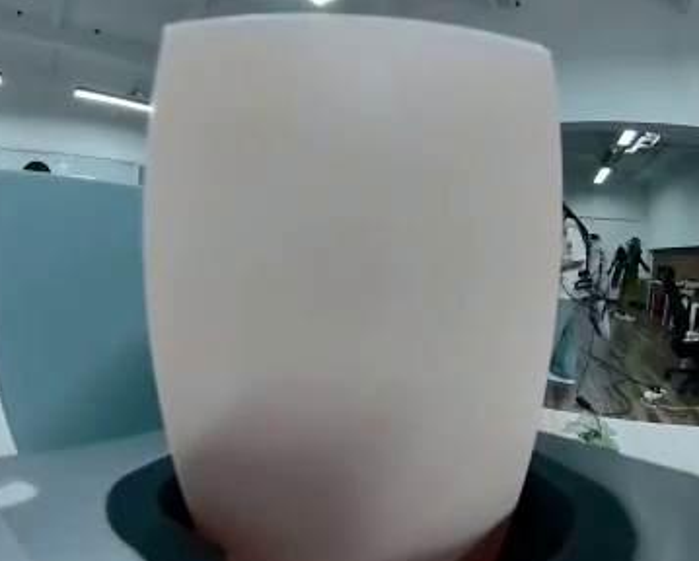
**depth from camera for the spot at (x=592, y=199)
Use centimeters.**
412.6 cm.

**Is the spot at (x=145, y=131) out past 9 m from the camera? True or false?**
false

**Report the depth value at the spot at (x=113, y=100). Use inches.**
Around 107.9 in.

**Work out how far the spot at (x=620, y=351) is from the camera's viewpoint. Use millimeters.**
The spot at (x=620, y=351) sits about 2579 mm away.

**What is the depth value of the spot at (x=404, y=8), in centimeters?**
It's 232.0 cm away.

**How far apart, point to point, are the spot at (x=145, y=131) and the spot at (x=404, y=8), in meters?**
The distance is about 4.285 m.

